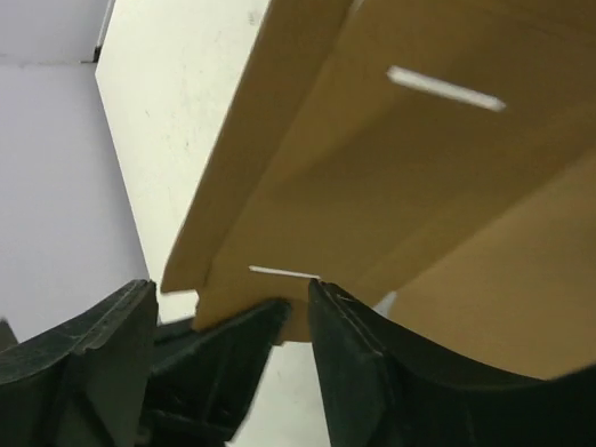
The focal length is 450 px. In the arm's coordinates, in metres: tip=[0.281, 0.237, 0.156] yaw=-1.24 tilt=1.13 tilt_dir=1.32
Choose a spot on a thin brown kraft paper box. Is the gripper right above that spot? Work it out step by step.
Thin brown kraft paper box: pixel (354, 184)
Where the gripper would land: (468, 212)
Error right in the picture ≈ -0.021 m
Error up in the picture ≈ 0.016 m
Picture right, in the arm's axes = (cos(yaw), sin(yaw)) = (cos(-1.24), sin(-1.24)) = (0.325, -0.946)
Picture up, in the arm's axes = (-sin(yaw), cos(yaw)) = (0.946, 0.325)
Move = error right * picture right + error up * picture up = -0.021 * (0.325, -0.946) + 0.016 * (0.946, 0.325) = (0.008, 0.025) m
Goal = tip + move = (0.281, 0.237) + (0.008, 0.025) = (0.289, 0.262) m
Length of the move = sqrt(0.008^2 + 0.025^2) = 0.026 m
Lined up (within 0.02 m)? 0.026 >= 0.02, so no
